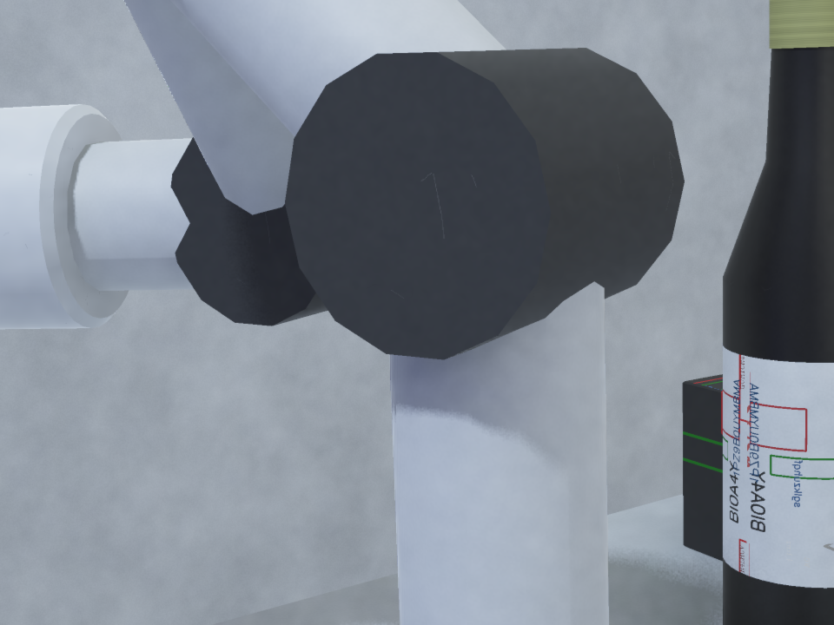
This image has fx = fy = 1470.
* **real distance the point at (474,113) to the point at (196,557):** 674 millimetres.
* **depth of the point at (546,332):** 296 millimetres.
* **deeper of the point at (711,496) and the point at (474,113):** The point at (711,496).
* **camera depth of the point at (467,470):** 300 millimetres.
